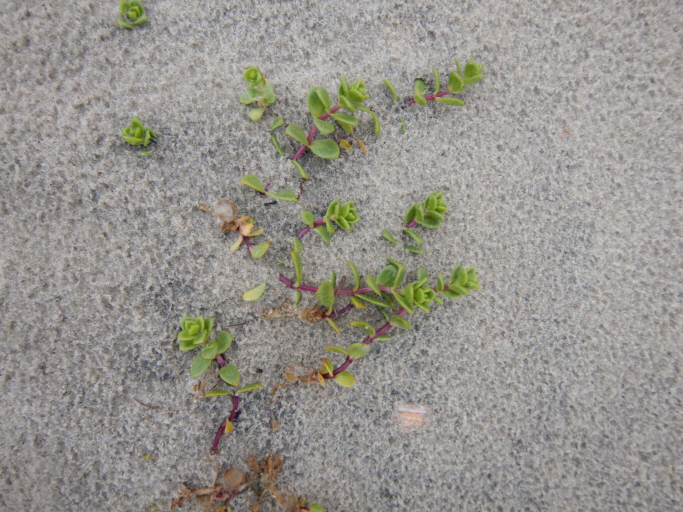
Query: Estimate the physical length of the small green sprout seen at [383, 300] from the picture. No need to be exact.
Result: ~5 cm
Query: What is the real-world size of the magenta stem seen at [366, 343] at its longest? No need to be exact.
Result: ~4 cm
Query: What is the length of the red plant stem seen at [340, 291] at its widest or tallest, whichever is longer? No need to be exact.
Result: ~4 cm
